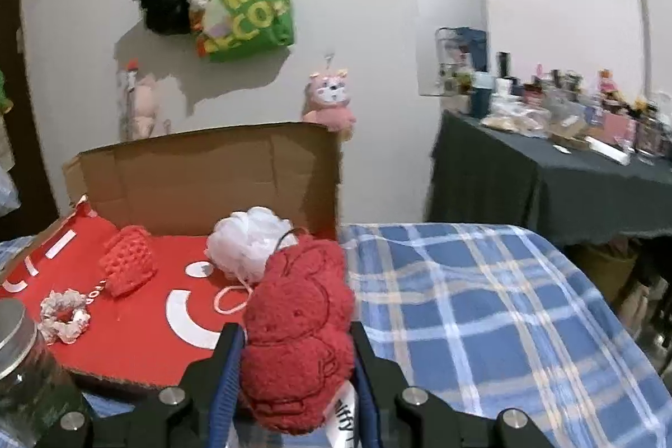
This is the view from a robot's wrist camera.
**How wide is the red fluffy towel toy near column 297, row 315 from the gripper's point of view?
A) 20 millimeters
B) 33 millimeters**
B)

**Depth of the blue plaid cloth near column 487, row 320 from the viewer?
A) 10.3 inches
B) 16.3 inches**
A)

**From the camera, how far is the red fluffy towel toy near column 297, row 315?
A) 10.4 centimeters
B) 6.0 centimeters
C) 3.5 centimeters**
A)

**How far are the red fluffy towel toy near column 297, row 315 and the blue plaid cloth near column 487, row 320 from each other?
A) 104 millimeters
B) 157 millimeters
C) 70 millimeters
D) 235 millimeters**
D)

